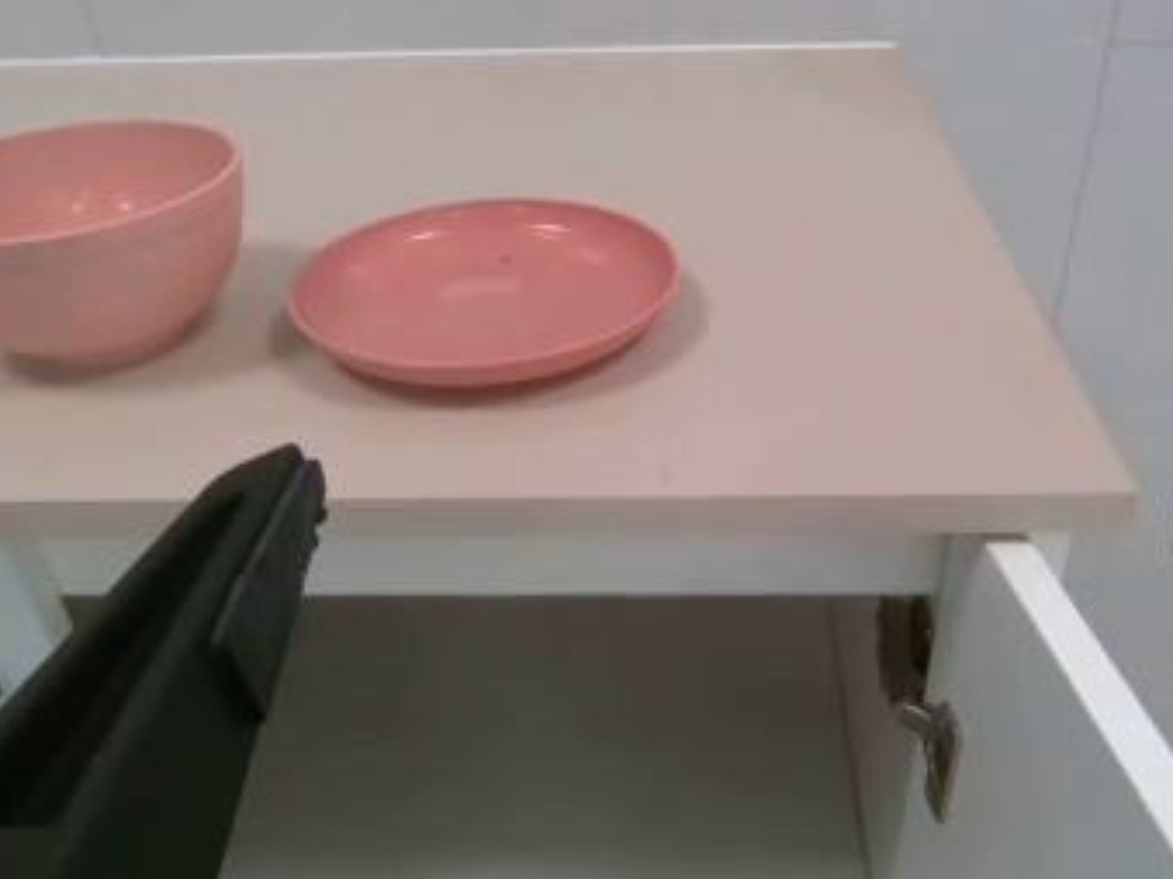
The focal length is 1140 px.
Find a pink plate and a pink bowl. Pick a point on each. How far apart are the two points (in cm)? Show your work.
Pink plate: pixel (468, 295), depth ≈ 53.0 cm
Pink bowl: pixel (95, 282), depth ≈ 43.2 cm
Gap in the image plane ≈ 12.6 cm
Depth gap = 53.0 - 43.2 = 9.8 cm
Distance = √(gap in the image plane² + depth gap²) = √(12.6² + 9.8²) = 16.0 cm
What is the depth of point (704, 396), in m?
0.453
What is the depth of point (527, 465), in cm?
41.5
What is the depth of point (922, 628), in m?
0.512
